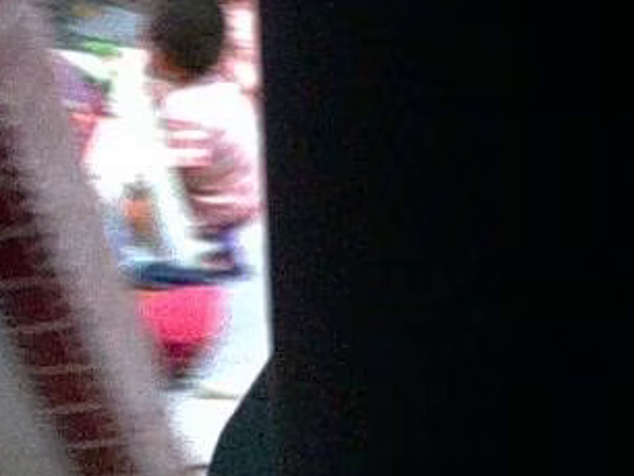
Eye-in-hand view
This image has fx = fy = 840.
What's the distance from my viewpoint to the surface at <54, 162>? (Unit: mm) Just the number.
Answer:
688
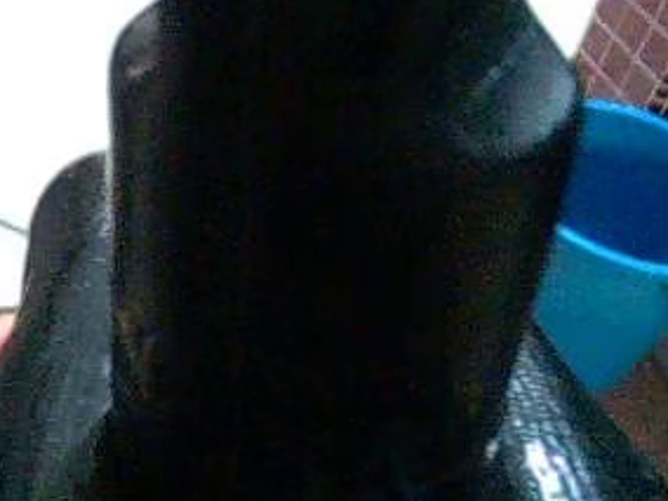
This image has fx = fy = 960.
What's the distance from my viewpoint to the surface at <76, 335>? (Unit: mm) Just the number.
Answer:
65
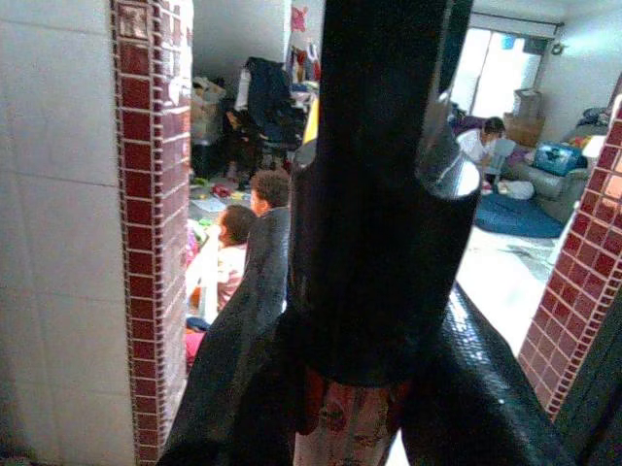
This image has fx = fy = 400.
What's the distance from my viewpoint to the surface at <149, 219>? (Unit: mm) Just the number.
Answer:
661
